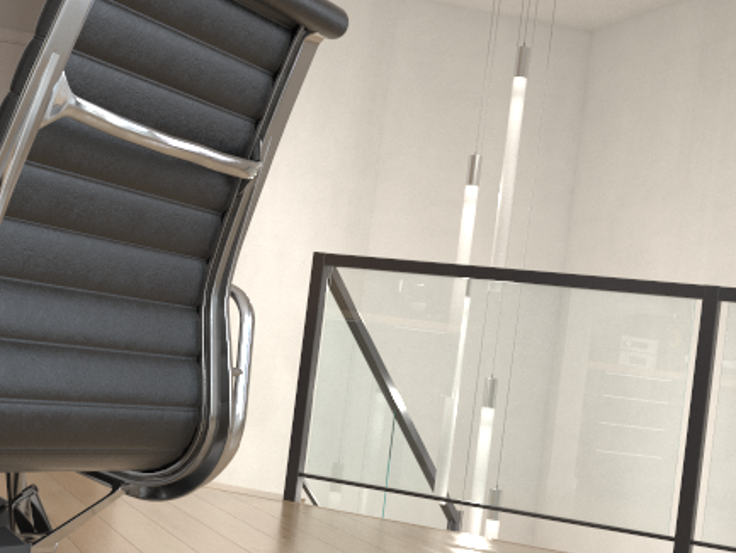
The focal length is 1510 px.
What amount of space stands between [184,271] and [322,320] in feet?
14.3

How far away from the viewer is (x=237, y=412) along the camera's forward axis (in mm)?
1813

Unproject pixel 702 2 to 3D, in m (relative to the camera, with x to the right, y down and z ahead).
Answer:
(1.71, -1.41, 8.07)

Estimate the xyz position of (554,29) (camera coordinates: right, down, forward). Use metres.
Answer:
(1.09, -1.45, 9.11)

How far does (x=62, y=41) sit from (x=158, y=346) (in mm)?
435

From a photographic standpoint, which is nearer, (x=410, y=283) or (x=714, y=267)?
(x=410, y=283)

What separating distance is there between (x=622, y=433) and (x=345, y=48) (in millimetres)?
3410

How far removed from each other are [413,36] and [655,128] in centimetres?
147

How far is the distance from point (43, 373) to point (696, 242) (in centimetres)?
662

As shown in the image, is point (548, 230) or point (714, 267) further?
point (548, 230)

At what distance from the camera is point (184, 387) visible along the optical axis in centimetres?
174

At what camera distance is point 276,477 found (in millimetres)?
7915

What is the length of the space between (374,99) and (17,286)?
284 inches

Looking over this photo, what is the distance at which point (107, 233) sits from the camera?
158cm

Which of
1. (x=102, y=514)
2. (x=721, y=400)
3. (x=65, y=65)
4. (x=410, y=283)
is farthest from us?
(x=410, y=283)

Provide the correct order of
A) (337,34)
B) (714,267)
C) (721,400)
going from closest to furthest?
(337,34) → (721,400) → (714,267)

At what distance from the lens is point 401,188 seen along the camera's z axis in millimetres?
8764

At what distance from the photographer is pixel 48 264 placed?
1505mm

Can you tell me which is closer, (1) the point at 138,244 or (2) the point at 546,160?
(1) the point at 138,244

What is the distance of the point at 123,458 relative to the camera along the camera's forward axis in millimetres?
1680

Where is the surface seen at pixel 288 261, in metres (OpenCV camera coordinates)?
(-0.42, -0.08, 7.83)

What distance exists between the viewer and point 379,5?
8554 mm

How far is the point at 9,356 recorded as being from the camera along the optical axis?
57.0 inches
